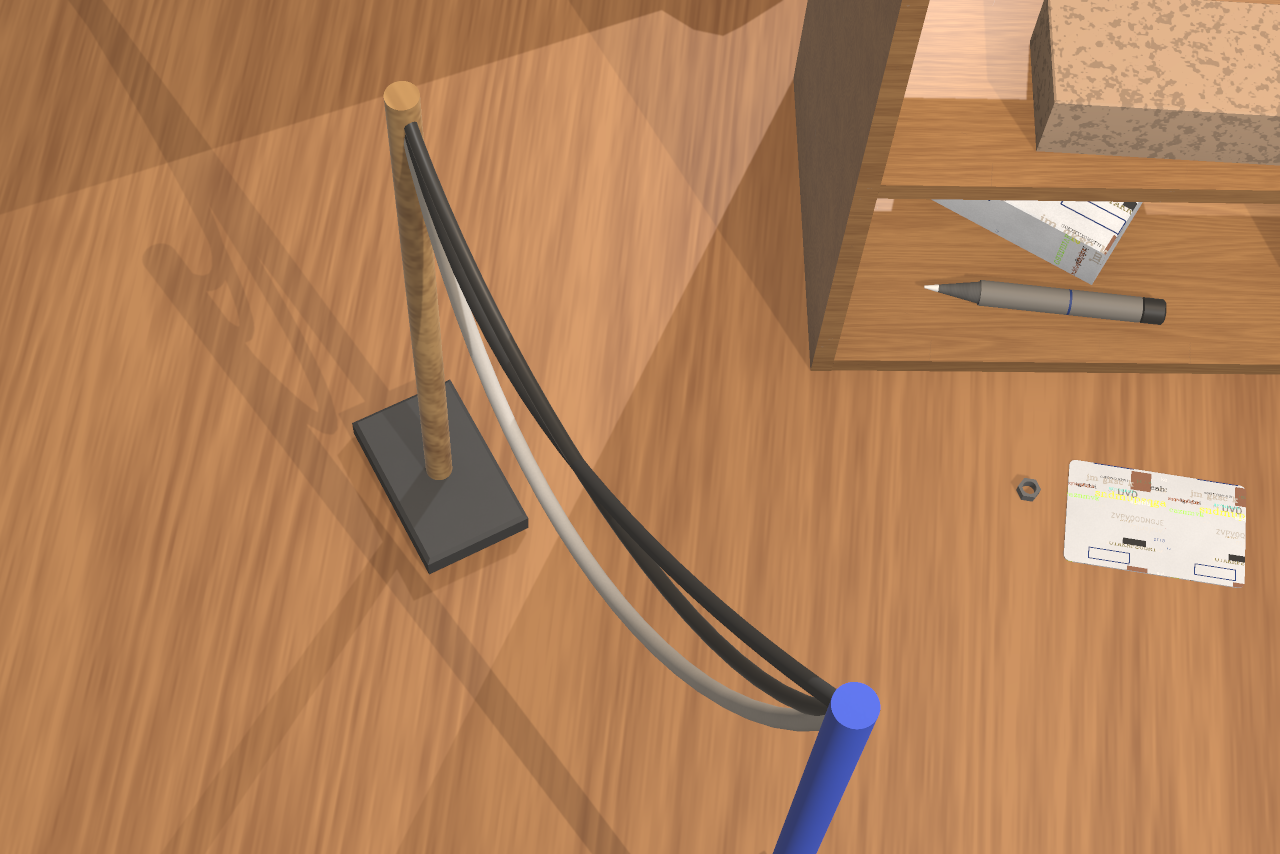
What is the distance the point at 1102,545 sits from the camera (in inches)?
38.21

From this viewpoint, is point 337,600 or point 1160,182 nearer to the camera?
point 1160,182

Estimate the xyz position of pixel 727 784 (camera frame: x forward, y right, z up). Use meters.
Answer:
(0.910, 0.039, -0.159)

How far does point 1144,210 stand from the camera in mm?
1047

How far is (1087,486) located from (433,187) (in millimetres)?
413

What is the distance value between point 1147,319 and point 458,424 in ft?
1.12

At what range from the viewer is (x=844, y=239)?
90.0 cm

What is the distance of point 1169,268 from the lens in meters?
1.03

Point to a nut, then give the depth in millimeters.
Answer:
(1032, 485), 982 millimeters

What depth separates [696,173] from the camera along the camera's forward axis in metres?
1.06

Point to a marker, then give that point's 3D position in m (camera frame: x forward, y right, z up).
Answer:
[1058,301], at (1.006, 0.206, 0.062)

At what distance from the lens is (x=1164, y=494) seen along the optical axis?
3.229 feet

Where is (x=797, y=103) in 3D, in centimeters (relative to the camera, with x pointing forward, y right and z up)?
(107.0, 8.3, 16.9)

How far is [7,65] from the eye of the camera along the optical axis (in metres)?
1.07

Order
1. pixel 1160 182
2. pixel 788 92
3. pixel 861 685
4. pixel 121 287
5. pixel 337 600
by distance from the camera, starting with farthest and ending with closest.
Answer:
pixel 788 92, pixel 121 287, pixel 337 600, pixel 1160 182, pixel 861 685

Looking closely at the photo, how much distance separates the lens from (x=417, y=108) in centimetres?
69.9

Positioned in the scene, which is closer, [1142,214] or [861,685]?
[861,685]

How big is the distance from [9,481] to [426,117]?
0.28 metres

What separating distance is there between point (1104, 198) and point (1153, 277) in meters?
0.17
